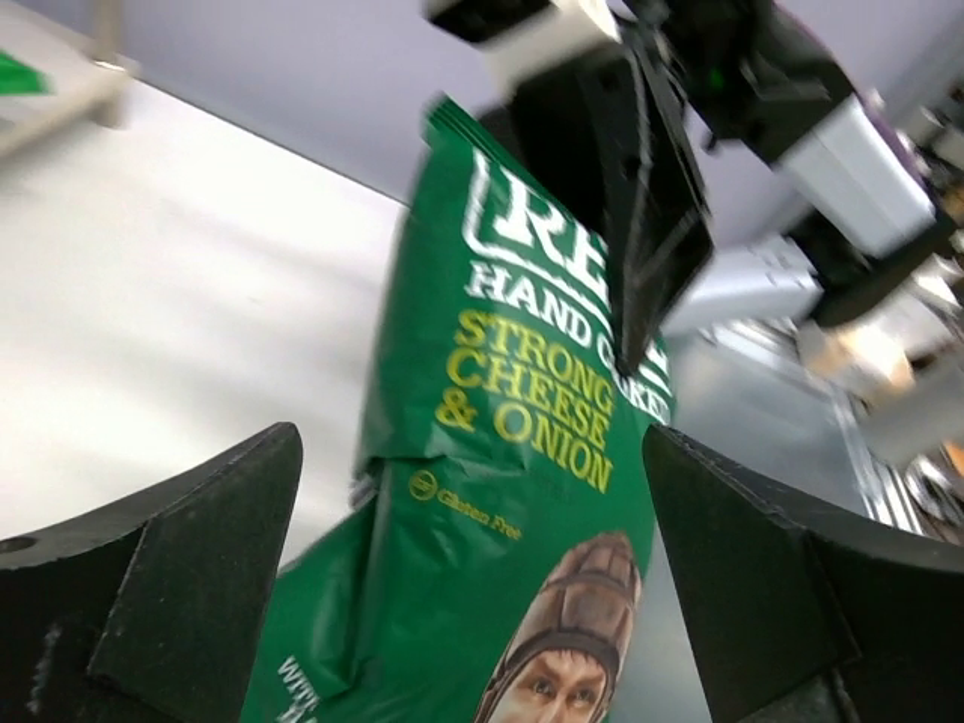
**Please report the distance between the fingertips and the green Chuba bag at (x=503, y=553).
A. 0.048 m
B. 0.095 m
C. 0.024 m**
A. 0.048 m

